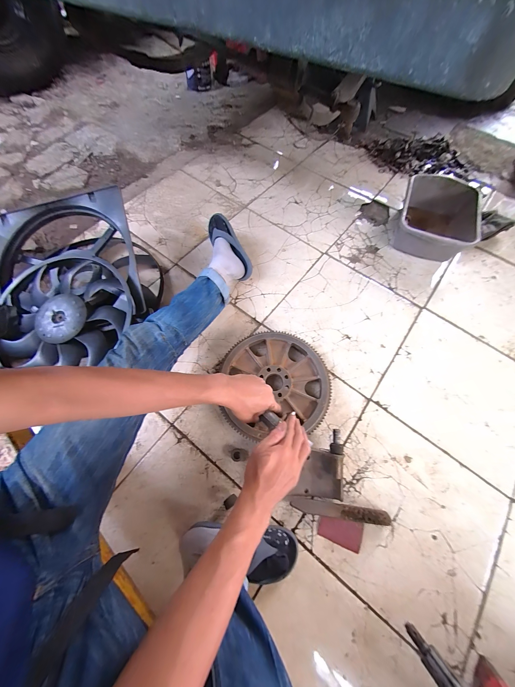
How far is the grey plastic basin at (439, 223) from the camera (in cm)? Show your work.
Opposite edges: (388, 220), (481, 220)
Real size ≈ 35.8 cm
Size in the image = 481 - 388 = 93 px
Focal length ≈ 230 px
Depth = focal length * real size / size in the image = 230 * 35.8 / 93 = 88.5 cm
